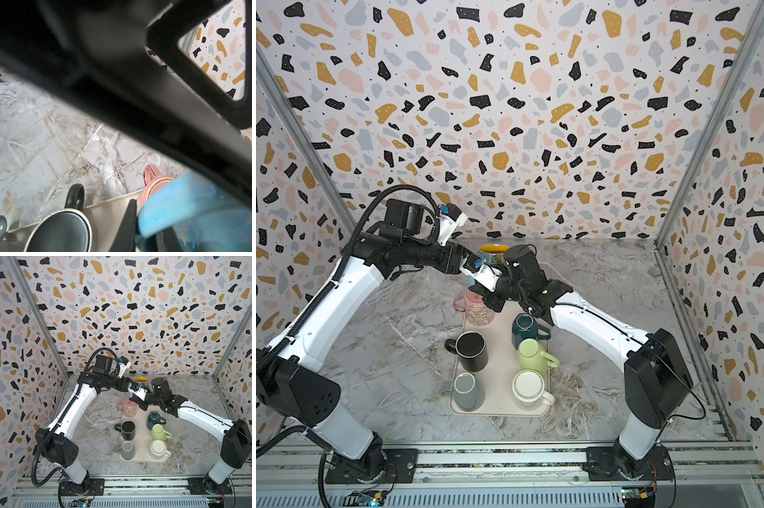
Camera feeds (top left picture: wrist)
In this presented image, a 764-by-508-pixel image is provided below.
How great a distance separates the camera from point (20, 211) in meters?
0.302

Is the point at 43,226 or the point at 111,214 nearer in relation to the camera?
the point at 43,226

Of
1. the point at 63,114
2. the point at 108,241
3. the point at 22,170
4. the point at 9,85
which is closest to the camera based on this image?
the point at 108,241

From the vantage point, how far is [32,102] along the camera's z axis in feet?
1.521

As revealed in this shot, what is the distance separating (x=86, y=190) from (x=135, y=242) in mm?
285

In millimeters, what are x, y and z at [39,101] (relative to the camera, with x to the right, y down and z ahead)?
(-255, -71, 468)

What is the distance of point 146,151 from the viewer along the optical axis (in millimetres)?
391

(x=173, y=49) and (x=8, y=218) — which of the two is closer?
(x=173, y=49)

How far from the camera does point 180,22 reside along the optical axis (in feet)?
0.220

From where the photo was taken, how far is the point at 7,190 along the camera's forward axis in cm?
32.4

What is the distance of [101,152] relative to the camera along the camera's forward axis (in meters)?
0.381

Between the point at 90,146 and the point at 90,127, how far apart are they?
0.056m

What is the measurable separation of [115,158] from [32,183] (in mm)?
176

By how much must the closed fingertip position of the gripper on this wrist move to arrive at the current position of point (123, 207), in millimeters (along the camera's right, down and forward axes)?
(-15, 112, 213)

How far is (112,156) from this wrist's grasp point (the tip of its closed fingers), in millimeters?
287

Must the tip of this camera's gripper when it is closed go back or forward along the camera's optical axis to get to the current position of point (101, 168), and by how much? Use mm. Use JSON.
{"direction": "forward", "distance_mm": 263}

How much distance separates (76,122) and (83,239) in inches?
11.38

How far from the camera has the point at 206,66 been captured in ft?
1.735

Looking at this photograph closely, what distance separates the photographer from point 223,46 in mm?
449

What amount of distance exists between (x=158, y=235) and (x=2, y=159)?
413 millimetres

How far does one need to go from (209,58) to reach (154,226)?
61.8 centimetres

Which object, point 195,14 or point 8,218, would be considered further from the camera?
point 8,218

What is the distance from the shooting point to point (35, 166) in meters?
0.354

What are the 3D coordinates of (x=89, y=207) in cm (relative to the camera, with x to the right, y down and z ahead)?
(-7.0, 15.1, 29.5)

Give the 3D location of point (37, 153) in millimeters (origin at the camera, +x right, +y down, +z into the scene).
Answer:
(-206, 60, 372)

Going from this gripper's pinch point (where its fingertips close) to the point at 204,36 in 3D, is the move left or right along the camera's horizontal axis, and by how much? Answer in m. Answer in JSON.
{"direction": "right", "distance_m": 0.296}

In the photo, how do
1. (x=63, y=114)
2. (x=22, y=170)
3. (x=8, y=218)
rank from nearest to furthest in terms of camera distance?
1. (x=8, y=218)
2. (x=22, y=170)
3. (x=63, y=114)
